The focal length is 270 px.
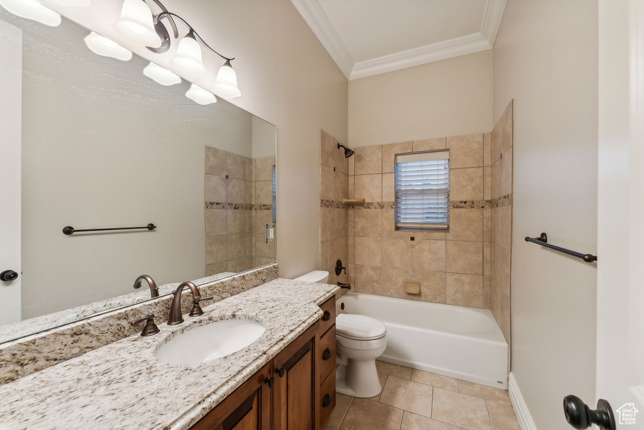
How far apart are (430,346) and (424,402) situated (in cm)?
43

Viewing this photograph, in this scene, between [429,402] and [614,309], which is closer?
[614,309]

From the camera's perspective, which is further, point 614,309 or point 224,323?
point 224,323

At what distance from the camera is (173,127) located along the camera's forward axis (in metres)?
1.18

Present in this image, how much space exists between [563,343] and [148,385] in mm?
1499

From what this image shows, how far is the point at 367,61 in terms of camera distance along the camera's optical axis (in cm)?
287

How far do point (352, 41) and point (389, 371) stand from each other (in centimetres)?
298

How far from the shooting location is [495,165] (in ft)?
7.54

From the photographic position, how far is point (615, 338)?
1.49ft

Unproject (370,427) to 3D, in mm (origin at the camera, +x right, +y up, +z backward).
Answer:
(290, -1268, -1588)

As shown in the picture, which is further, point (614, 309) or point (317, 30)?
point (317, 30)

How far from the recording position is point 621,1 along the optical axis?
1.45ft

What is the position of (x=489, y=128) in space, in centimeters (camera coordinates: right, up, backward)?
(158, 82, -251)

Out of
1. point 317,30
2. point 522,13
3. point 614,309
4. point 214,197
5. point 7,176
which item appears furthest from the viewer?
point 317,30

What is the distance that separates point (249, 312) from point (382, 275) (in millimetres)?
2017

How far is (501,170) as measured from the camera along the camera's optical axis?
209 cm

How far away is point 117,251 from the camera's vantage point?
966 mm

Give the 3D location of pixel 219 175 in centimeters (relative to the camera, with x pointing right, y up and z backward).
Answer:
(-54, 21, -139)

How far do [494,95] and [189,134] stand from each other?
260cm

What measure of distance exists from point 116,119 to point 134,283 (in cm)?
61

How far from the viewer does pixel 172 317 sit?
102 cm

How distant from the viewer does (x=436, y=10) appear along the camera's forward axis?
7.07ft

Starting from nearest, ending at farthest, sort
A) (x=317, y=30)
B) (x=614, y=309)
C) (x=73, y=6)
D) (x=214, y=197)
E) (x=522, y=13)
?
(x=614, y=309), (x=73, y=6), (x=214, y=197), (x=522, y=13), (x=317, y=30)
